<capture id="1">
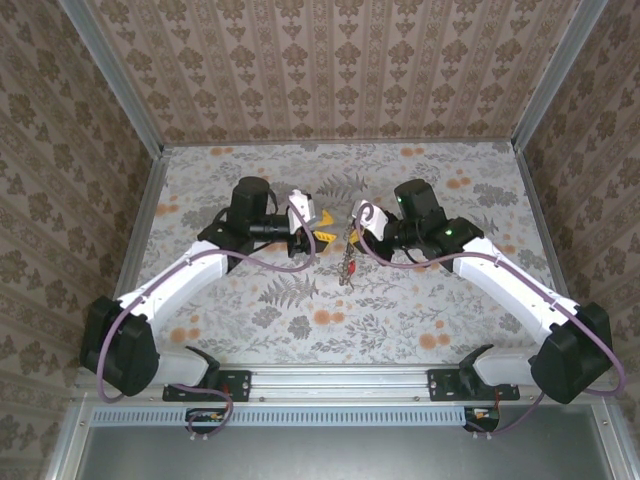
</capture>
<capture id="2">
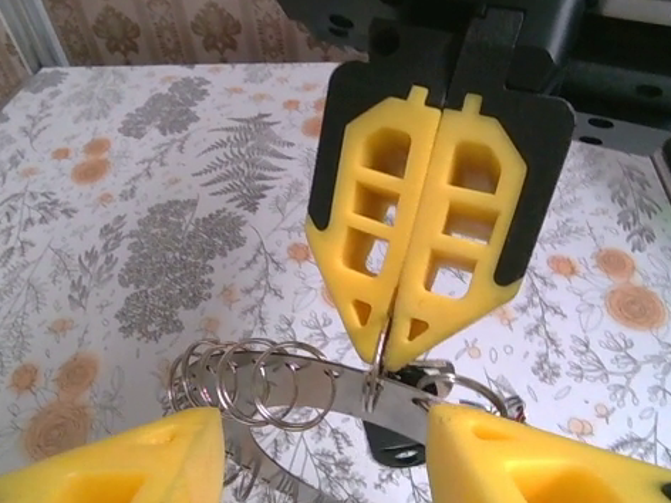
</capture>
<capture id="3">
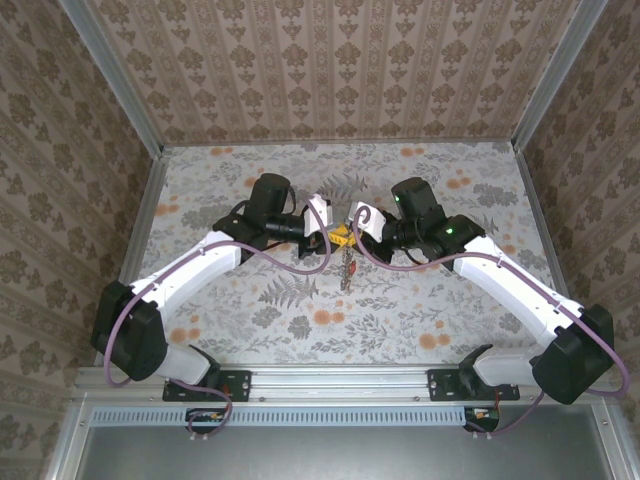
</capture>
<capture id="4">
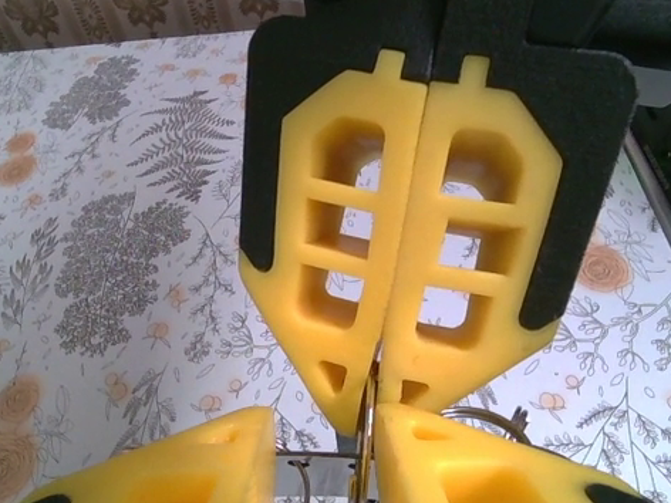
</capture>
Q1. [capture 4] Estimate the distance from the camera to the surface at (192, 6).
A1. 25.7 in

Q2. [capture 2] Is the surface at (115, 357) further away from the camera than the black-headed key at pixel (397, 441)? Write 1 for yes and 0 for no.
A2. 1

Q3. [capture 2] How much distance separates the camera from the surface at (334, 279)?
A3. 5.2 in

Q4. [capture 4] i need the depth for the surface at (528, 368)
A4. 13.4 in

